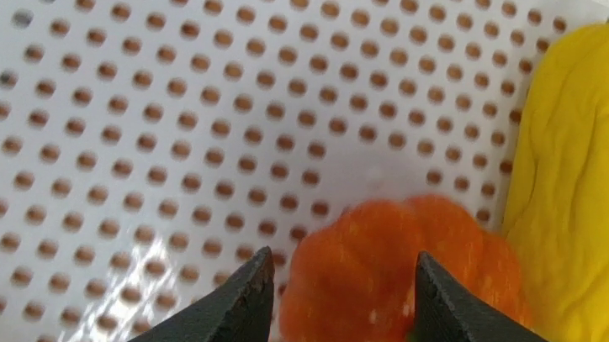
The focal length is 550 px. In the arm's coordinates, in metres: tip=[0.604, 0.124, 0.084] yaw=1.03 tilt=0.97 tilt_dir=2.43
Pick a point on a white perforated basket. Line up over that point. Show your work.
White perforated basket: at (116, 115)
Going straight down, the gripper lands at: (338, 263)
Offset right in the image ≈ -0.069 m
Offset up in the image ≈ 0.049 m
Image right, in the arm's axes = (cos(yaw), sin(yaw)) = (cos(1.03), sin(1.03)) = (0.515, 0.857)
Image up, in the arm's axes = (-sin(yaw), cos(yaw)) = (-0.857, 0.515)
Move = offset right · image right + offset up · image up = -0.069 · (0.515, 0.857) + 0.049 · (-0.857, 0.515) = (-0.078, -0.034) m
Goal = tip + move = (0.604, 0.124) + (-0.078, -0.034) = (0.526, 0.090) m
Length of the move = √((-0.078)² + (-0.034)²) = 0.085 m
Lined up to begin with (within 0.02 m)? 0.085 ≥ 0.02, so no
